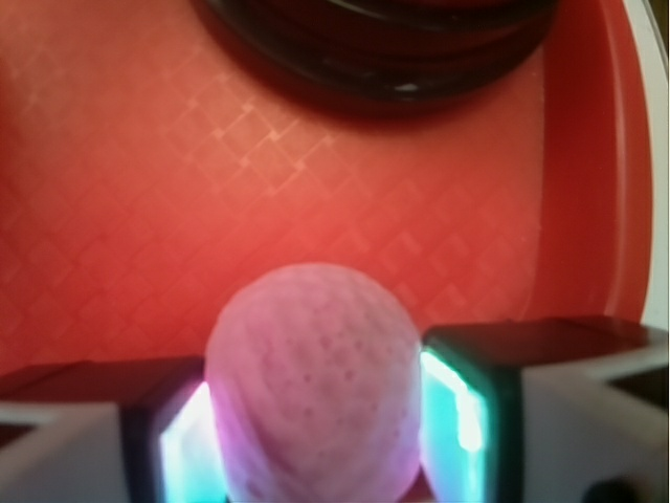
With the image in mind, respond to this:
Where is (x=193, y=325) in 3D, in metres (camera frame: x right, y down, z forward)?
(-0.026, 0.015, 0.073)

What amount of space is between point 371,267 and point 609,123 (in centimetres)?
5.9

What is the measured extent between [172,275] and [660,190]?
0.14m

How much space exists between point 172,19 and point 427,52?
0.05 metres

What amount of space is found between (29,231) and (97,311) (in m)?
0.02

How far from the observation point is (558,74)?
7.6 cm

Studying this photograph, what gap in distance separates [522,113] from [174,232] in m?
0.09

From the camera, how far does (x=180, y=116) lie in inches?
2.79

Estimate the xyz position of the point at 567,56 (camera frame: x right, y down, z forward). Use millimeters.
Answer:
(58, -46, 73)

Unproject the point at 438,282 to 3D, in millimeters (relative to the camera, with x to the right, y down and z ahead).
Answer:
(28, 6, 79)

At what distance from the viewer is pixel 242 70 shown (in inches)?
2.82

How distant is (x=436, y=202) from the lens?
0.258 ft

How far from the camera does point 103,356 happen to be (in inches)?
2.77

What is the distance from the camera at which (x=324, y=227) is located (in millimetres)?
75

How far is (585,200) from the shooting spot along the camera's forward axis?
7.2 cm

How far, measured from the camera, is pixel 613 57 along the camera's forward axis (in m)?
0.07

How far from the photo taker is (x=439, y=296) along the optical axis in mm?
79
